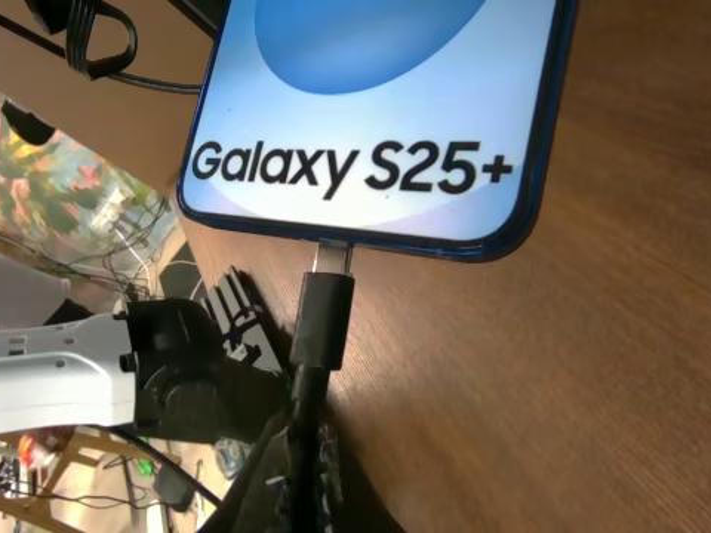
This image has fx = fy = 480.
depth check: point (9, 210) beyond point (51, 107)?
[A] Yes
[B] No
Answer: A
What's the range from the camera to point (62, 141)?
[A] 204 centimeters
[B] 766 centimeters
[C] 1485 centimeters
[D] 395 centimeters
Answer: A
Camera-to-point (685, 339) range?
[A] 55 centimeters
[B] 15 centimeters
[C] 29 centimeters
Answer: C
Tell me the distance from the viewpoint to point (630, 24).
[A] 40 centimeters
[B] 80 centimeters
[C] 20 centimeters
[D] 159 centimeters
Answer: A
